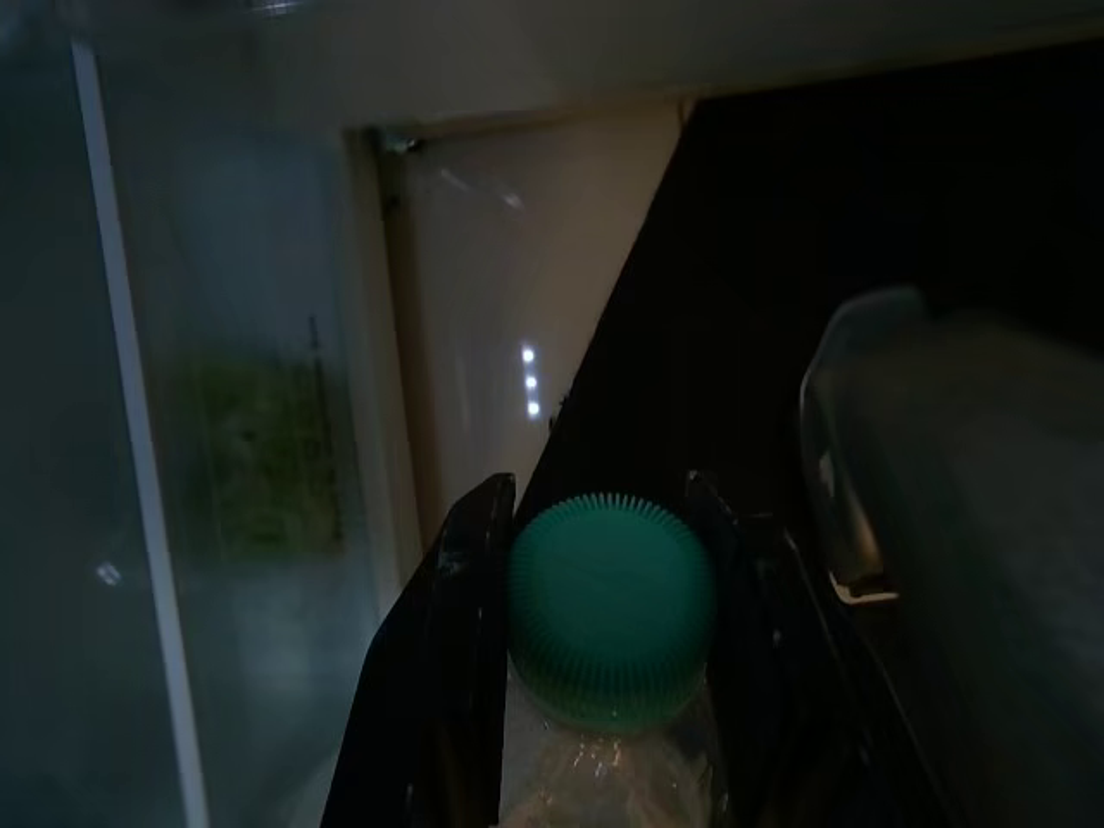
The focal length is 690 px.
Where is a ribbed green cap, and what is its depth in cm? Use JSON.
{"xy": [611, 577], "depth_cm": 8.8}
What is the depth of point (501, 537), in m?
0.089
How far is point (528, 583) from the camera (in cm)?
8.8
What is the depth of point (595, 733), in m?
0.085
